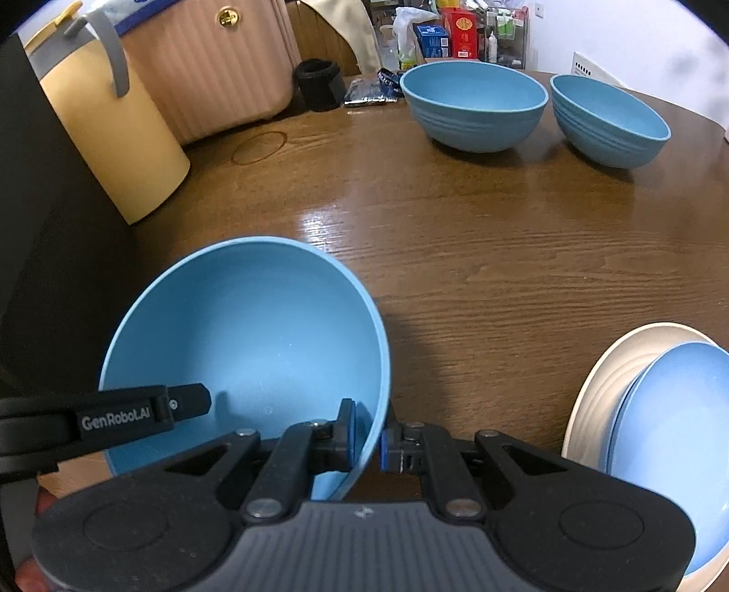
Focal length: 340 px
Question: Tell me the distance from the camera to the wooden table at (479, 254). Use millimeters. Leave out the unit.
Answer: 250

Question: is there a tall yellow container here
Answer: yes

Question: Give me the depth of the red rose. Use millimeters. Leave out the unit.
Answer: can't see any red rose

Question: quick q: point (418, 81) under 700 mm from the cam?
Answer: yes

Question: how far is point (307, 205) from point (459, 137) in real life
Use millimeters. Leave out the unit.
Answer: 159

